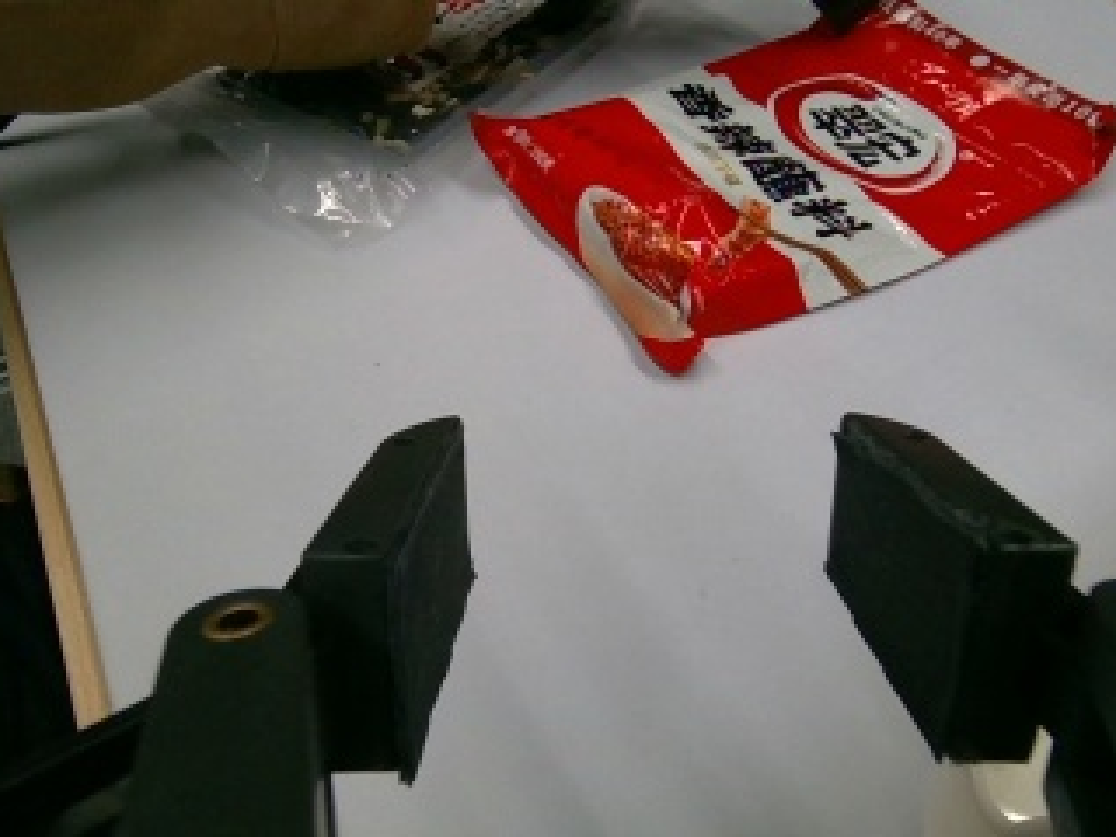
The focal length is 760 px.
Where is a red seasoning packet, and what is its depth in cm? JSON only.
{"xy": [765, 183], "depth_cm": 28.8}
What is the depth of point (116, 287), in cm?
28.8
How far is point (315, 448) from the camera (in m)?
0.236
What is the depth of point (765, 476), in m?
0.220
